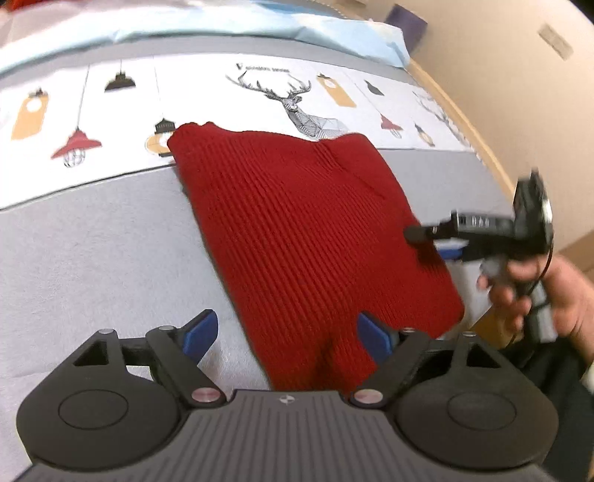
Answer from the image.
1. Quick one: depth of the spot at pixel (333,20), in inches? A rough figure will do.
It's 28 inches away.
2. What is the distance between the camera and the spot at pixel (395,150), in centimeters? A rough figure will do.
Roughly 51 centimeters.
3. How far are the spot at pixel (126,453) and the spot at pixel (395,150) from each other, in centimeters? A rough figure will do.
Best guess: 58 centimeters.
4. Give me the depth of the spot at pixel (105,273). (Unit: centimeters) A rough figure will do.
23 centimeters, roughly.
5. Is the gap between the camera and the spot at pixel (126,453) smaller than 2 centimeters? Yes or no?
no
